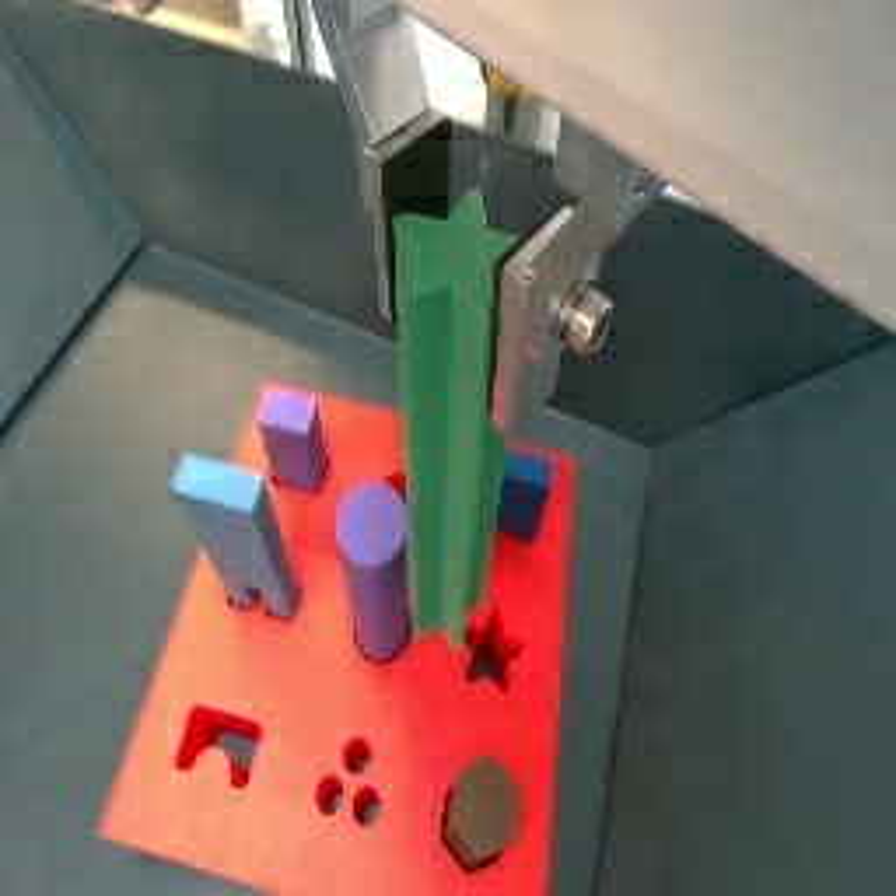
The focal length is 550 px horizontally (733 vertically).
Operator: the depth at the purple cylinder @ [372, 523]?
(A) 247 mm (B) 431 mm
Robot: A
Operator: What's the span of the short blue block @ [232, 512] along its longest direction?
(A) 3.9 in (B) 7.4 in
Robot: A
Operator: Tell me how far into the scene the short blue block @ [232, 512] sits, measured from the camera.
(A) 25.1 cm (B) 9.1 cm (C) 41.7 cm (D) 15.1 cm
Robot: A
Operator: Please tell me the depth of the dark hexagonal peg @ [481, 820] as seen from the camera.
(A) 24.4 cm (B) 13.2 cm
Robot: A
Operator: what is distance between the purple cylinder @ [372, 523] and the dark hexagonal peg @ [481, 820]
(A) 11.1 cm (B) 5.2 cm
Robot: A
